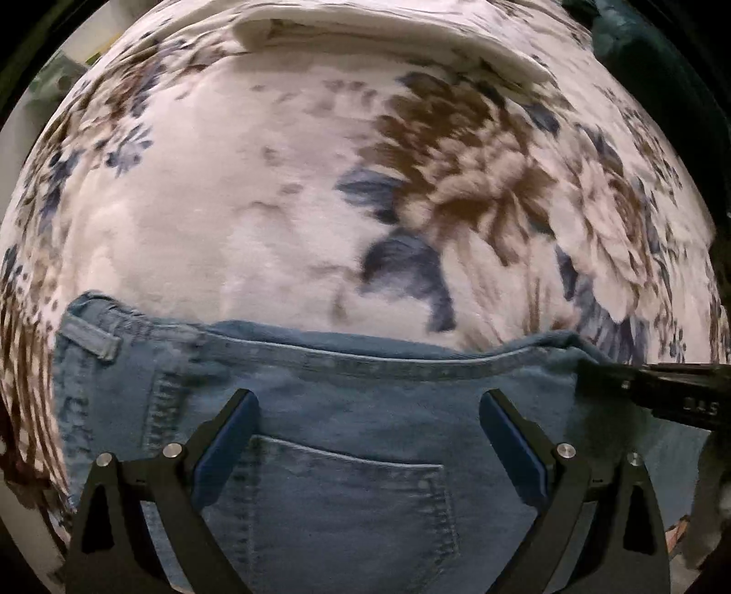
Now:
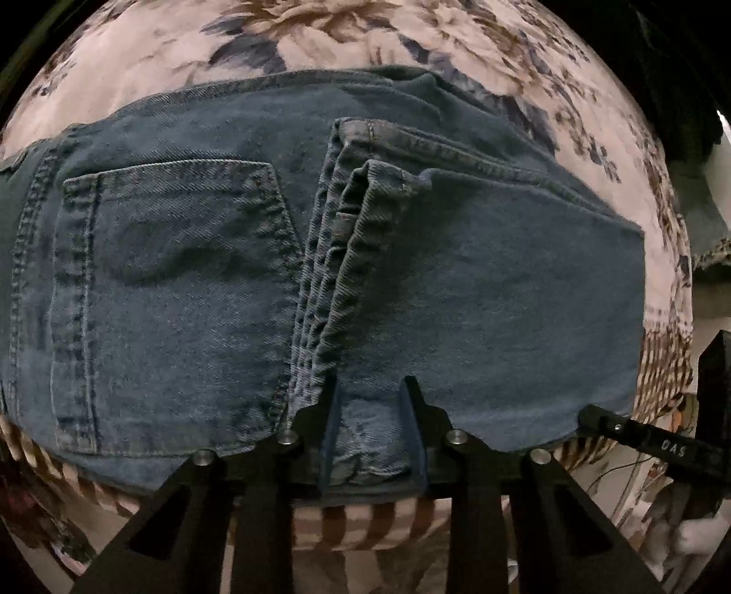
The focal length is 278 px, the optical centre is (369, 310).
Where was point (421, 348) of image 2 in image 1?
hidden
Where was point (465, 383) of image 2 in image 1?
hidden
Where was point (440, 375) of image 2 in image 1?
hidden
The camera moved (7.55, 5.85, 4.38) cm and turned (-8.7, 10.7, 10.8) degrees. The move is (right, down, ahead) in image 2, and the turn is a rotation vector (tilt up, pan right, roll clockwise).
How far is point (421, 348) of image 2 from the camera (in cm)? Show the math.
In image 1: hidden, so can't triangulate
Depth by eye ≈ 14.8 cm
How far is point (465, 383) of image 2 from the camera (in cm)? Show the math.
In image 1: hidden, so can't triangulate
Depth by eye ≈ 15.9 cm
